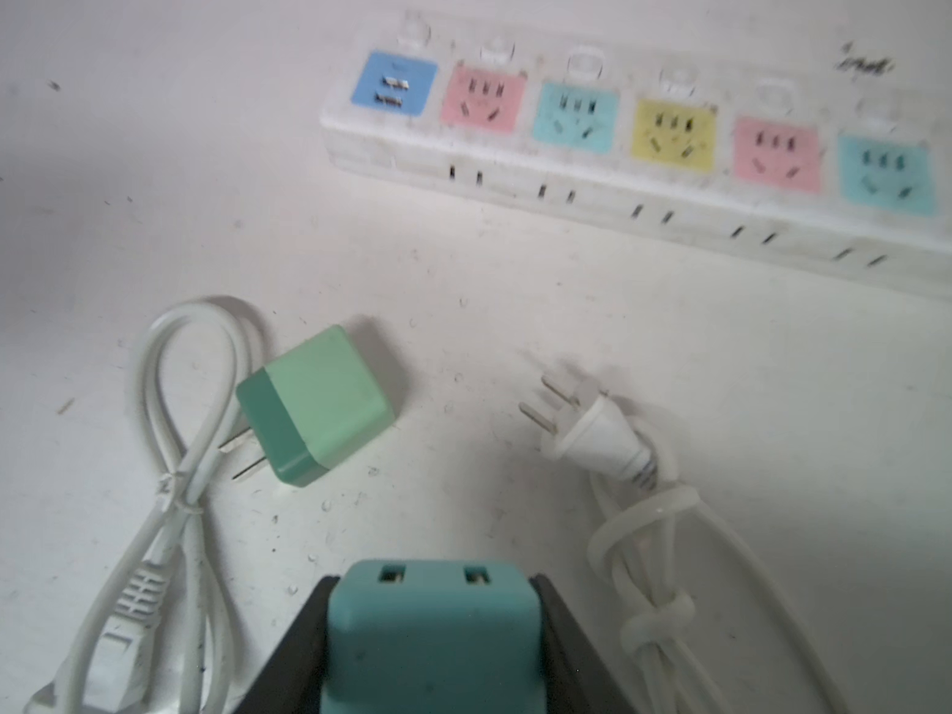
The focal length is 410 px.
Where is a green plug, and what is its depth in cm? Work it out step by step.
Position in the image: (316, 406)
Edge pixels: (259, 441), (371, 373)
Apparent span = √((371 − 259)² + (441 − 373)²) = 131 px
Actual span ≈ 4.5 cm
Depth = focal length × actual span ÷ apparent span = 410 × 4.5 ÷ 131 = 14.1 cm
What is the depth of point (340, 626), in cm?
7.5
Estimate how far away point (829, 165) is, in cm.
17.0
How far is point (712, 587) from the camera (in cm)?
14.8
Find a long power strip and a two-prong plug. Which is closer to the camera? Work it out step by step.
Long power strip: at (842, 177), depth ≈ 16.8 cm
Two-prong plug: at (589, 434), depth ≈ 14.3 cm
Depths: 14.3 < 16.8
Closer: two-prong plug
